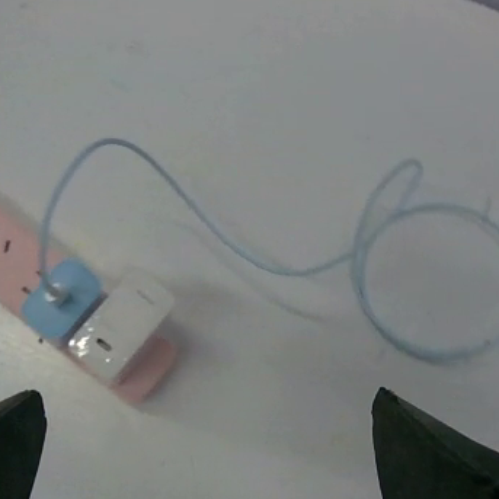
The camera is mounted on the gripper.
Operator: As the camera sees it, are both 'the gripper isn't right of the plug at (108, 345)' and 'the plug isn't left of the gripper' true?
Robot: no
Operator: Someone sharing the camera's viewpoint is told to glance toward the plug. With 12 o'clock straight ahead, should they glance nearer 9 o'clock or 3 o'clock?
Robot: 9 o'clock
